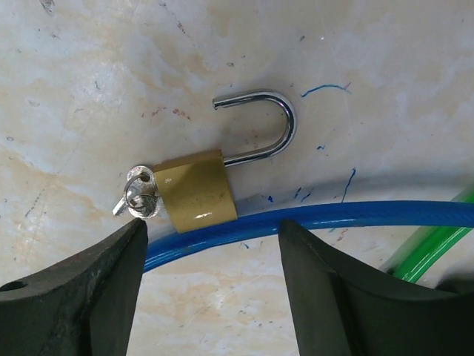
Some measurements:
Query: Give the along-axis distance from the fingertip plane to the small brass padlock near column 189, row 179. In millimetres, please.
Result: 12 mm
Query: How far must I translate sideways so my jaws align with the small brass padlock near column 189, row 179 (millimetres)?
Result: 11 mm left
